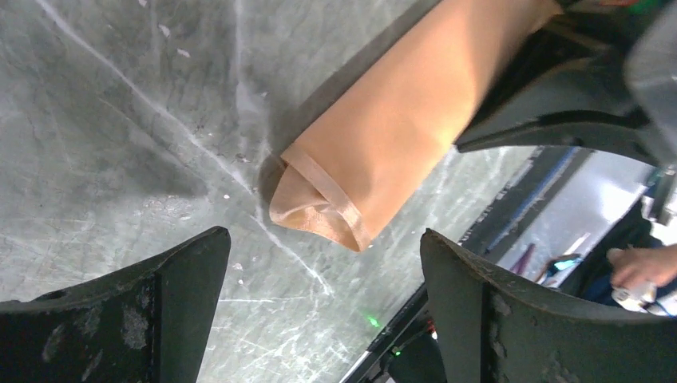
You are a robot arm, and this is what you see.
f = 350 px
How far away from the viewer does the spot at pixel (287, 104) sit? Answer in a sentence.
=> The range from the camera to the spot at pixel (287, 104) is 157mm.
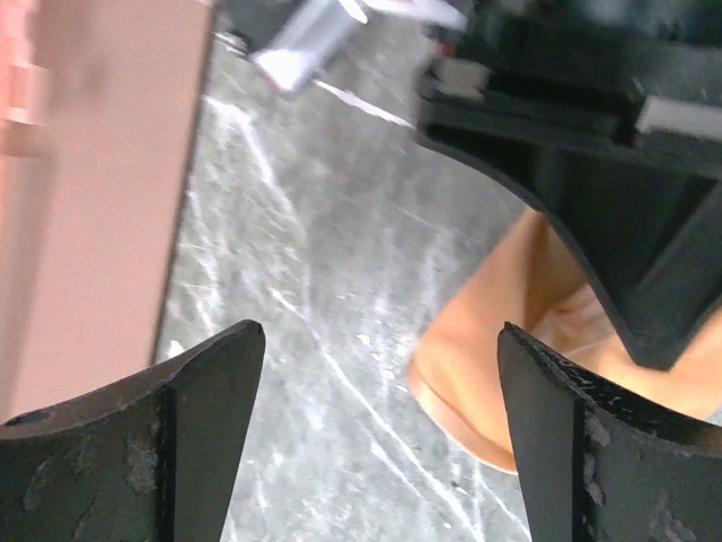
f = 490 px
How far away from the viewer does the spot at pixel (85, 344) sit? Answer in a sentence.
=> The range from the camera to the spot at pixel (85, 344) is 262mm.
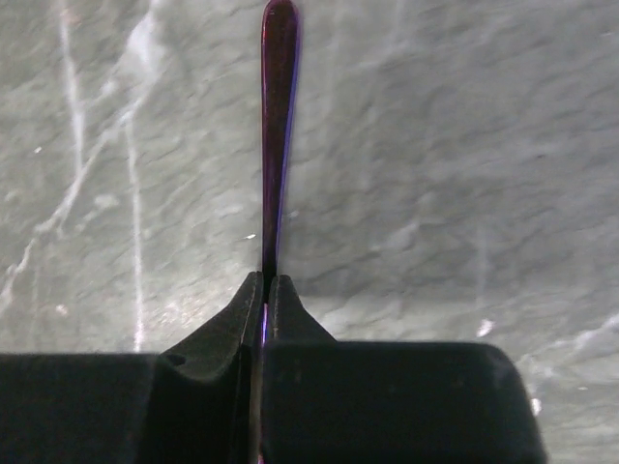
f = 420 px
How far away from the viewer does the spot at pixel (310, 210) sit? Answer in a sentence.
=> The range from the camera to the spot at pixel (310, 210) is 143mm.
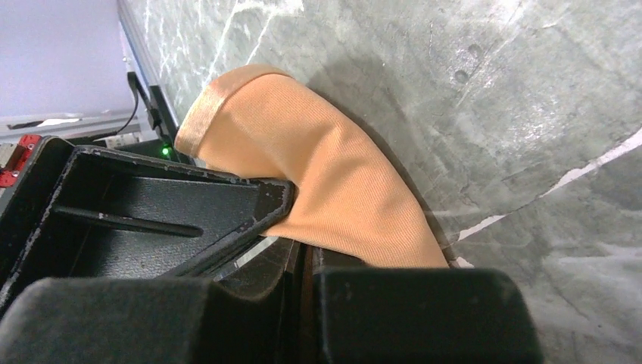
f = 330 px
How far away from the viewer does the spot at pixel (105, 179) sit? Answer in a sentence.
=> The range from the camera to the spot at pixel (105, 179) is 127mm.
